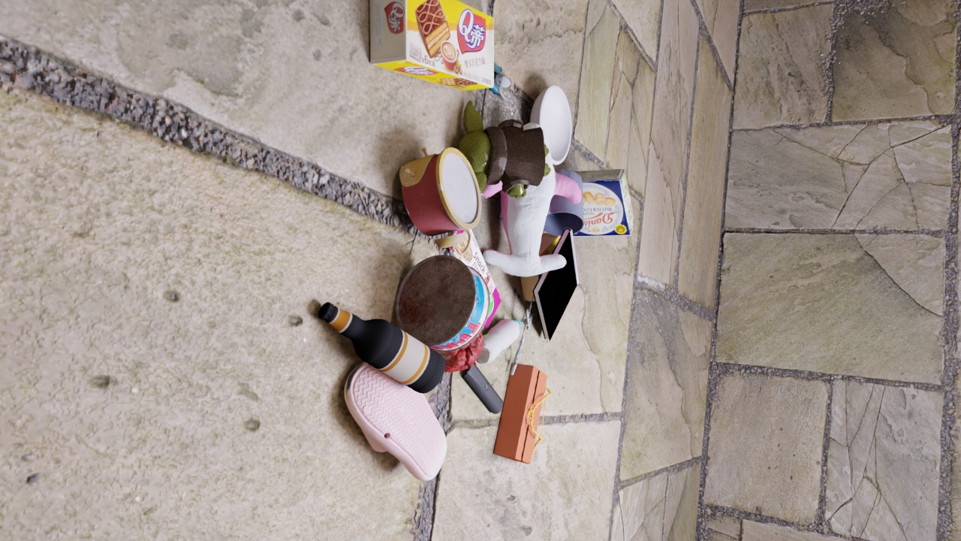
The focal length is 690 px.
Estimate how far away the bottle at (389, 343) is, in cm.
88.2
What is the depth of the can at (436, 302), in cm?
96.4
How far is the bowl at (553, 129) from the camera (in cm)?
133.5
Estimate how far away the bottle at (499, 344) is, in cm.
120.6
